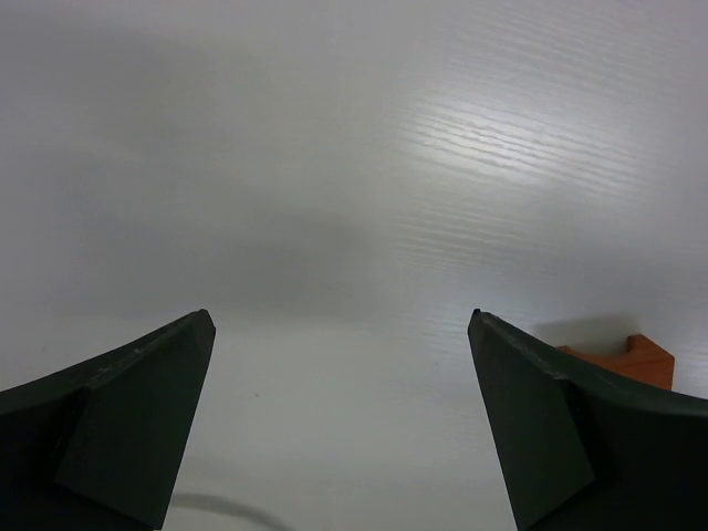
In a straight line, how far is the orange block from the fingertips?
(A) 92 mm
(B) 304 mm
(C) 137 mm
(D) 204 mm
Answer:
(D)
